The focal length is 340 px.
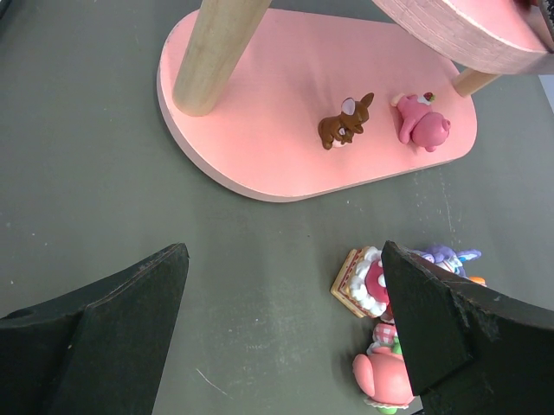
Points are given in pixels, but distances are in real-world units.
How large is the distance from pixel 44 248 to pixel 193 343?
0.108 m

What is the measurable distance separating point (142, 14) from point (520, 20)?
266 millimetres

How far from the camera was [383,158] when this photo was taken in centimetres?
32.1

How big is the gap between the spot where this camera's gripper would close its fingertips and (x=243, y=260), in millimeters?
112

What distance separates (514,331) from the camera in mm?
62

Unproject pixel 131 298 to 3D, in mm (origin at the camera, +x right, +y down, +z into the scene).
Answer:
(-44, 26, 97)

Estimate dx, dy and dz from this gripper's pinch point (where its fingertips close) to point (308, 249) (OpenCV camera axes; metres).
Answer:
(0.022, 0.016, 0.136)

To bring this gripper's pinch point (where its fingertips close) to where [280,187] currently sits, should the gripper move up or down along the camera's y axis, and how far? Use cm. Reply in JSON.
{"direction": "up", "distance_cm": 3.5}

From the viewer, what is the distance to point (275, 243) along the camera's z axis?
27.2 cm

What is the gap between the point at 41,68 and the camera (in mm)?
225

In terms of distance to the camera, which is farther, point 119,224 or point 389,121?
point 389,121

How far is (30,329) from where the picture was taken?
60mm

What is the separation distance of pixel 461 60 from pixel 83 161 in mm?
222

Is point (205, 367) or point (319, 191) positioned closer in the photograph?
point (205, 367)

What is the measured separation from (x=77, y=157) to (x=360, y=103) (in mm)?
205

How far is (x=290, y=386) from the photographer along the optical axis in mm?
244

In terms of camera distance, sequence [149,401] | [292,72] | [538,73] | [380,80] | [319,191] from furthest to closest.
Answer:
[380,80] → [292,72] → [319,191] → [538,73] → [149,401]

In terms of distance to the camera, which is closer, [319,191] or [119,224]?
[119,224]

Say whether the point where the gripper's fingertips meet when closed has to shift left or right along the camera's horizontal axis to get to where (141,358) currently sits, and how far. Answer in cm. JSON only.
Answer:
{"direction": "left", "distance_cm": 4.4}

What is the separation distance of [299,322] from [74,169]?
0.632 ft

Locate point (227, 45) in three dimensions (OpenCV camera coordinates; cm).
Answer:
(-2.8, -8.6, 17.7)

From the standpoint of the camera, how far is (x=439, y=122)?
32.2 cm

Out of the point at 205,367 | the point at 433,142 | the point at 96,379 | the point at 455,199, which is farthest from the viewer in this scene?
the point at 455,199

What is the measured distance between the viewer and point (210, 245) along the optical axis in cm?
24.6

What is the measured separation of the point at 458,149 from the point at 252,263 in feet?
0.935

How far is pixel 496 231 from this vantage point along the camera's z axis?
0.427m

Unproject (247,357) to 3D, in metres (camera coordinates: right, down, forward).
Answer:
(-0.024, 0.105, 0.236)
